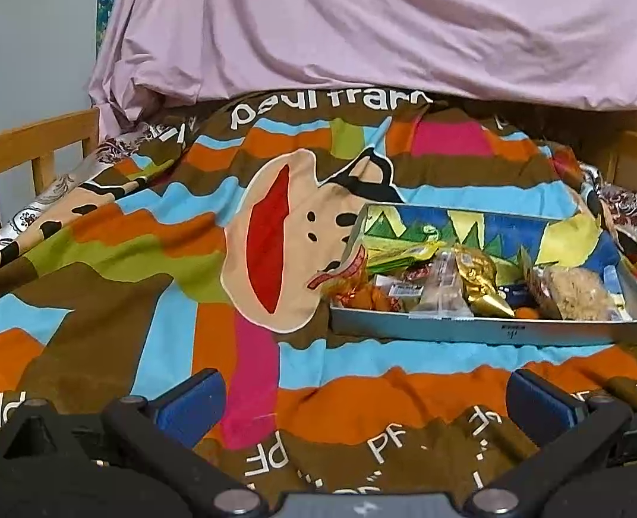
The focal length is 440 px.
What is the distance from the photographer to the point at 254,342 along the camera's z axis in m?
0.392

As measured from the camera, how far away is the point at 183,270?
44.6 centimetres

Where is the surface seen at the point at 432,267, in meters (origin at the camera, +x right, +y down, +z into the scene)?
(0.123, 0.009, 0.467)

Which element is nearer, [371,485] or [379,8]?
[371,485]

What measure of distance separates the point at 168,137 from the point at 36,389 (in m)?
0.623

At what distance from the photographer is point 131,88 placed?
78.5 cm

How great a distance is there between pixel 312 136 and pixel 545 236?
1.294 ft

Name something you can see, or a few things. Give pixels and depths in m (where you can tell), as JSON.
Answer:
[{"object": "colourful bedspread", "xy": [126, 282], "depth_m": 0.384}, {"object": "orange-red packet", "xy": [346, 282], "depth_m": 0.437}, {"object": "pink sheet", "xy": [423, 2], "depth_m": 0.760}, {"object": "gold foil pack", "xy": [480, 279], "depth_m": 0.449}, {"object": "shallow metal tin", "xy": [489, 329], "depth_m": 0.402}, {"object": "clear-wrapped grain bar", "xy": [572, 291]}]

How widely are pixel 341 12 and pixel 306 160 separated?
40.6 centimetres

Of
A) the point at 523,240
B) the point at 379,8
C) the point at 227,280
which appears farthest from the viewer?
the point at 379,8

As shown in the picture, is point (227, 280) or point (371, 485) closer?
point (371, 485)

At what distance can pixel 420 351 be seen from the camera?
0.412m

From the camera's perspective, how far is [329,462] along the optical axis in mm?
255

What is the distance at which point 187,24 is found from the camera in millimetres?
864

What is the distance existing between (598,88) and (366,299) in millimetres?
687

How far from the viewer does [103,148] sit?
0.731m

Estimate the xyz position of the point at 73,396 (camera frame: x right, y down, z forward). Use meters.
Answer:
(-0.157, 0.085, 0.238)

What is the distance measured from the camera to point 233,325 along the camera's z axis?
1.359ft
